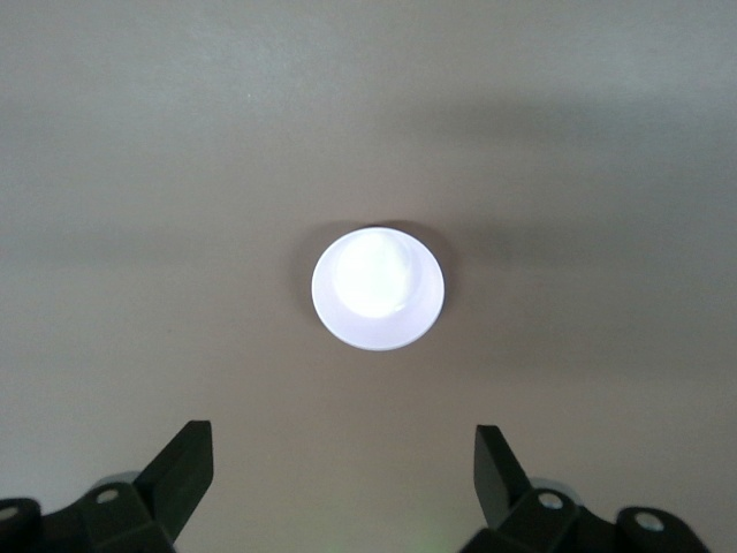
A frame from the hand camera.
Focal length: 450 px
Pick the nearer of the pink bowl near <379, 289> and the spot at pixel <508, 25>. The spot at pixel <508, 25>
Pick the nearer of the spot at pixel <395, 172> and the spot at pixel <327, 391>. The spot at pixel <395, 172>
